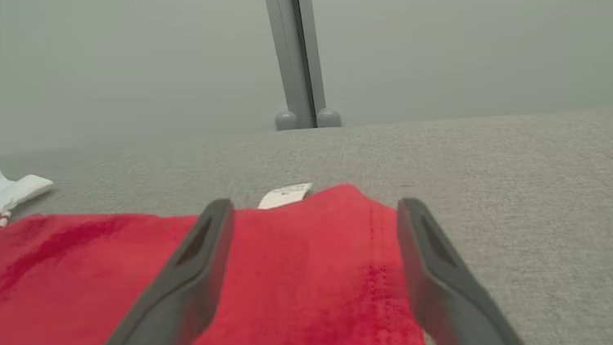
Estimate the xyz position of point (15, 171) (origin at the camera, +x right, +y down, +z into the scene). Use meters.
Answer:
(-0.252, -0.001, 0.347)

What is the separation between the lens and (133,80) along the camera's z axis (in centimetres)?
66.9

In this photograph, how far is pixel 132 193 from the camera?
0.900 feet

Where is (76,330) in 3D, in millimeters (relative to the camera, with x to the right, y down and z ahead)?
(-97, 67, 169)

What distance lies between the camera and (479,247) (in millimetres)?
186

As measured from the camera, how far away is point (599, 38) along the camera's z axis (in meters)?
0.523

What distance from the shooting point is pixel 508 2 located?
517 millimetres

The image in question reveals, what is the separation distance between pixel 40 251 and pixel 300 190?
0.468 ft

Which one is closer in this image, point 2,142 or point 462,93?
point 462,93

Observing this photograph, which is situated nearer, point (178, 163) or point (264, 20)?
point (178, 163)

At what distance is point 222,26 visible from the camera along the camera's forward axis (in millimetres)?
598

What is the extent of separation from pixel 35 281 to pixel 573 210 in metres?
0.271

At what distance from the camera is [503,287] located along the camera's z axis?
16.6cm

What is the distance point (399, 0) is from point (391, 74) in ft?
0.336

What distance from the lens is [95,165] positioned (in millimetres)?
334

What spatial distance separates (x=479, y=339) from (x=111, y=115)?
0.757m

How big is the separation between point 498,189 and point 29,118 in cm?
81.4

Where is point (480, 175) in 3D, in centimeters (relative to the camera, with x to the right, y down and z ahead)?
(10.3, 0.2, 23.8)

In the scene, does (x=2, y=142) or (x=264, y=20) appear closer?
(x=264, y=20)

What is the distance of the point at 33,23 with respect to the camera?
0.635 m

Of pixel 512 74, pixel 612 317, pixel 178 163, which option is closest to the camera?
pixel 612 317

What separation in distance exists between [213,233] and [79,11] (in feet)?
2.198

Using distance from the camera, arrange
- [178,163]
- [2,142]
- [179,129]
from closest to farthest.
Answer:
[178,163] < [179,129] < [2,142]
